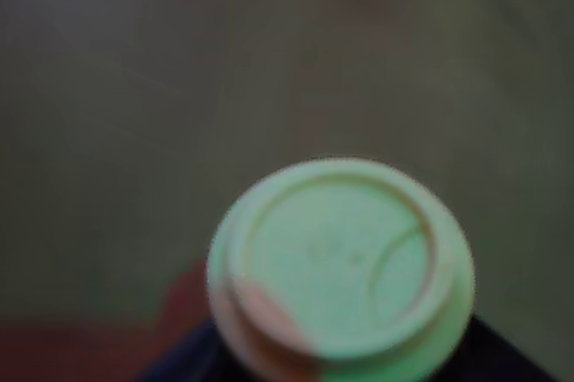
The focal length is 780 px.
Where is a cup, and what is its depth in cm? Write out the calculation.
Location: (341, 265)
Endpoints: (250, 188), (429, 373)
Size in pixels = √((429 − 250)² + (373 − 188)²) = 257 px
Real size ≈ 3.1 cm
Distance from the camera = focal length × real size / size in pixels = 780 × 3.1 / 257 = 9.4 cm
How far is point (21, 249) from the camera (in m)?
0.21
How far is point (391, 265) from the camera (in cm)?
9.1
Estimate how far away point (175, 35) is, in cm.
25.5
